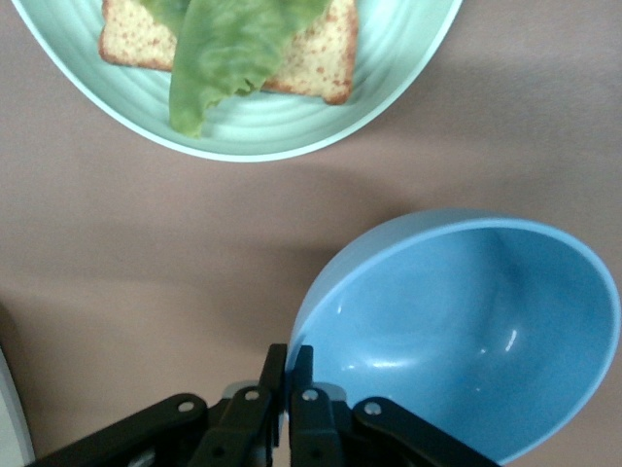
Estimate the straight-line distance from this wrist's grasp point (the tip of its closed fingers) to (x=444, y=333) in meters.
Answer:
0.082

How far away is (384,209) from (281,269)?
73mm

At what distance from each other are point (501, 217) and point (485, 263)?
0.056 meters

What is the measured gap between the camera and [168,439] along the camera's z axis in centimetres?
10.2

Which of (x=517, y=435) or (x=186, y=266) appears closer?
(x=517, y=435)

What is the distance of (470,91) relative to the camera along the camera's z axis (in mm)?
191

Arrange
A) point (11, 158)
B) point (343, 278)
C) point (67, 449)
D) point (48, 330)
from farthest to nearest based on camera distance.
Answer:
point (48, 330), point (11, 158), point (343, 278), point (67, 449)

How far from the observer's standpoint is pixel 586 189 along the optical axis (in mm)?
209

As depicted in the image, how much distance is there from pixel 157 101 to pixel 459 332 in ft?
0.616

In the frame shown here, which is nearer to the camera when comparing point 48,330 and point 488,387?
point 488,387

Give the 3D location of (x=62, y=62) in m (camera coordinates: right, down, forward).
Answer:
(-0.113, -0.078, 0.167)

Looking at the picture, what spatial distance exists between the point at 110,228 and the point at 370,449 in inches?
7.80

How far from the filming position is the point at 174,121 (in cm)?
17.5

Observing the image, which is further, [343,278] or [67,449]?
[343,278]

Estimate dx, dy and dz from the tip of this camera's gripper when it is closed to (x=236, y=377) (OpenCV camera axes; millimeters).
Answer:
(-46, 40, 110)

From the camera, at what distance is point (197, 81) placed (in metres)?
0.160

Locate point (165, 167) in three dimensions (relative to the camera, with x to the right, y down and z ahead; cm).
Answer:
(-8.4, -4.0, 21.3)

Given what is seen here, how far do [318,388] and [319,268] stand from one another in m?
0.116

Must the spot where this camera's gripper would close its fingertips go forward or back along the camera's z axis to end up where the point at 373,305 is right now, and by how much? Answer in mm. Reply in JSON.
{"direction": "forward", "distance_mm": 23}

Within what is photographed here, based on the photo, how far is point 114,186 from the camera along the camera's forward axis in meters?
0.218

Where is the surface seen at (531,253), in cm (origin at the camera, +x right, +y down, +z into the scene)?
(8.8, 0.6, 15.2)

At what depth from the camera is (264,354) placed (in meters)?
0.264

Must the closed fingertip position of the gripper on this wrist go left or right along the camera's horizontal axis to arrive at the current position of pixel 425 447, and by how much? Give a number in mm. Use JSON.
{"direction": "right", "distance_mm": 38}

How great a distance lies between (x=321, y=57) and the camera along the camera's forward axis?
16.3cm

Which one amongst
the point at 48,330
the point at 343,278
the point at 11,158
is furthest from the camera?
the point at 48,330

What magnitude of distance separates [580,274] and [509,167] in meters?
0.088

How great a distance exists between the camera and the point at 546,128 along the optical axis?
19.7cm
